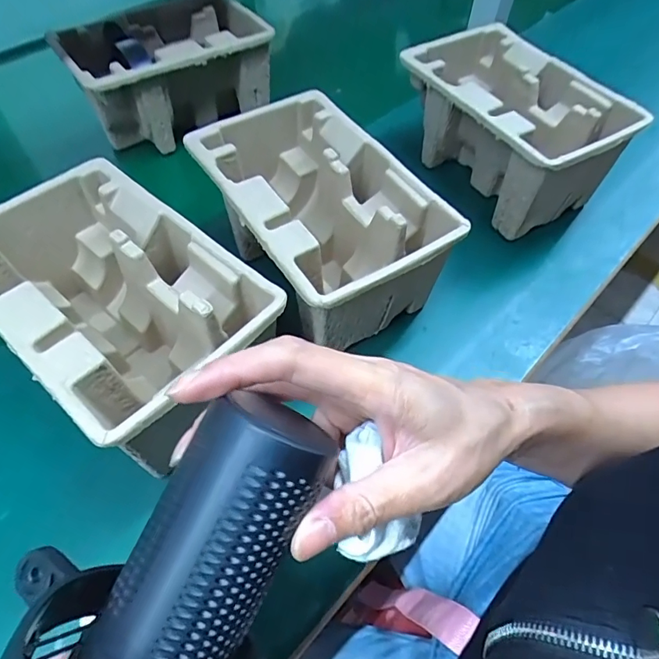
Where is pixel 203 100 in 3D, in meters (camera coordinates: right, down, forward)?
(-0.152, -0.278, 0.561)

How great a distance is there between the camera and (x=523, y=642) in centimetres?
19.3

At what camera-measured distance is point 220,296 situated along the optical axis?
13.71 inches

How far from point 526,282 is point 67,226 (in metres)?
0.43

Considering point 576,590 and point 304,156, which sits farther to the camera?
point 304,156

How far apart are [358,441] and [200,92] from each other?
0.50 metres

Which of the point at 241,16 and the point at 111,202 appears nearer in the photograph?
the point at 111,202

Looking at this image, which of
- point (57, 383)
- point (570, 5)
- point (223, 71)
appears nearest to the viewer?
point (57, 383)

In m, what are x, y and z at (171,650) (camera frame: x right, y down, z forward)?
(-0.054, 0.110, 0.163)

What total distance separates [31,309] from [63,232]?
127 mm

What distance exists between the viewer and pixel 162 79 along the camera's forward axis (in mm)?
493

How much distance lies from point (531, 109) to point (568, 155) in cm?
11.5

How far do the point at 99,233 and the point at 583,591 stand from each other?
42.3 cm

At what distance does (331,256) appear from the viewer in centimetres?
47.0

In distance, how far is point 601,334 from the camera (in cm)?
86.1

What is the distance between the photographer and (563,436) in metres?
0.24

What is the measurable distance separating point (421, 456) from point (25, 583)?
0.18m

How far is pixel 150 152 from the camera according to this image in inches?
22.68

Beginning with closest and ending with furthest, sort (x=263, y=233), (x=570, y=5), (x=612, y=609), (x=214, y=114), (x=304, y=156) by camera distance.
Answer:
1. (x=612, y=609)
2. (x=263, y=233)
3. (x=304, y=156)
4. (x=214, y=114)
5. (x=570, y=5)

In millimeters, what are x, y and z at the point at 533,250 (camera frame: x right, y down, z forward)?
(223, -87, 506)

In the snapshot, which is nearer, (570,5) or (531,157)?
(531,157)

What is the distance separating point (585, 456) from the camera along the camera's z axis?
0.872 ft

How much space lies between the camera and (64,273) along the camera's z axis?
0.42m
